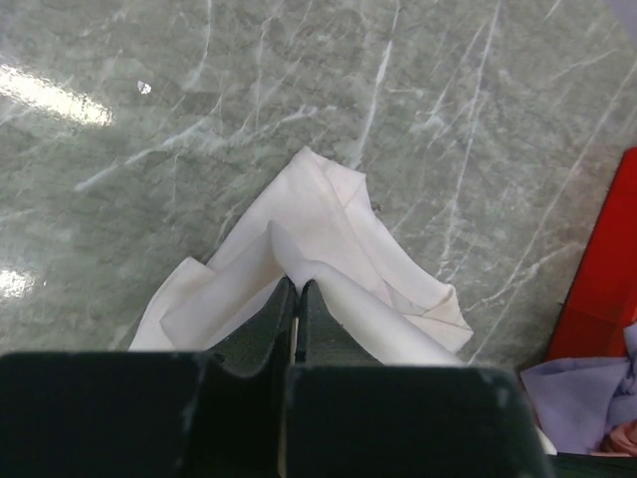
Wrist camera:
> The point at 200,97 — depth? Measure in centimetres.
Around 22.8 centimeters.
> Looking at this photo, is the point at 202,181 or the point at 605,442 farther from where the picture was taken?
The point at 605,442.
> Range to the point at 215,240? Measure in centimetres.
Around 25.1 centimeters.
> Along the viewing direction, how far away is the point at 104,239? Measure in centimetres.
Around 22.0 centimeters.
